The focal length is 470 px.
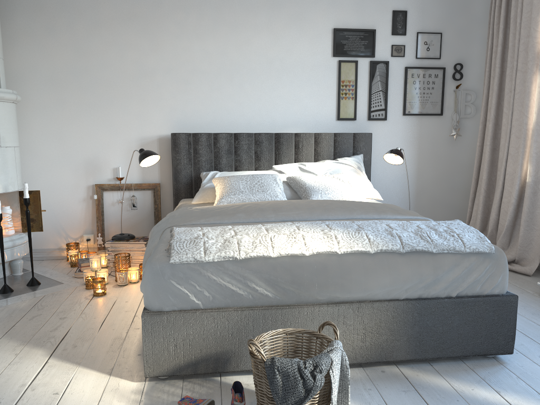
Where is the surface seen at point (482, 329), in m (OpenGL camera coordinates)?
(0.95, -0.53, -2.09)

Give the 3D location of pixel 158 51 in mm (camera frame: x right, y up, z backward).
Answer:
(-907, 1294, -3802)

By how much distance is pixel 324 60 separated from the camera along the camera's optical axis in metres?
3.98

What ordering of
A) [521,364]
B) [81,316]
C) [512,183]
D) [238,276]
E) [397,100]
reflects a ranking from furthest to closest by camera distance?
[397,100]
[512,183]
[81,316]
[521,364]
[238,276]

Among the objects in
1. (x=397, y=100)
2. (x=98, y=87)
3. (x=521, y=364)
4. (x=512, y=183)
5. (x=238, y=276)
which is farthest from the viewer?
(x=397, y=100)

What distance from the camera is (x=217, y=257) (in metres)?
1.90

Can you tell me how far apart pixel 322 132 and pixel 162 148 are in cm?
138

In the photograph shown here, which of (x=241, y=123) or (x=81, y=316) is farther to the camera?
(x=241, y=123)

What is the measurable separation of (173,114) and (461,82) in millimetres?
2549

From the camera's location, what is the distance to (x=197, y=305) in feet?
6.29

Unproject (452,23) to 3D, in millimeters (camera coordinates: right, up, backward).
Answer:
(1590, 1633, -4069)

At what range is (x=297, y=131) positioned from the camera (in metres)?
4.05

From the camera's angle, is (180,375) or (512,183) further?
(512,183)

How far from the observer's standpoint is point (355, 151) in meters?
3.97

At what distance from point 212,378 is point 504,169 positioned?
9.28 ft

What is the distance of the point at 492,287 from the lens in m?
2.07

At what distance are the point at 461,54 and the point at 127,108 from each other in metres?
2.92

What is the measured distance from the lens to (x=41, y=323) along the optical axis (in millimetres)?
2586

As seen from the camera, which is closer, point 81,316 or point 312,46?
point 81,316

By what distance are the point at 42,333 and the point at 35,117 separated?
79.9 inches

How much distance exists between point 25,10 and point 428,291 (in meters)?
3.59

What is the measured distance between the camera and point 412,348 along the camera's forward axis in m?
2.06

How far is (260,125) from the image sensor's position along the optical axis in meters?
4.00
